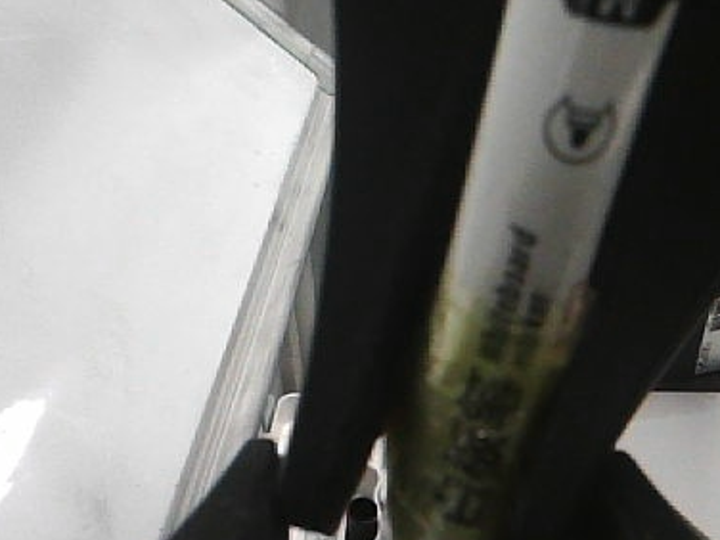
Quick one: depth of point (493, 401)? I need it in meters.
0.108 m
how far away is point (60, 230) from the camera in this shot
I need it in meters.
0.319 m
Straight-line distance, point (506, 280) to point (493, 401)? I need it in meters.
0.015 m
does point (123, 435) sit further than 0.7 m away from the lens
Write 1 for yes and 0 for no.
0
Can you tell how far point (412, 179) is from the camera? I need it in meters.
0.100 m
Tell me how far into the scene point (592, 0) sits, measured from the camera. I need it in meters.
0.080 m
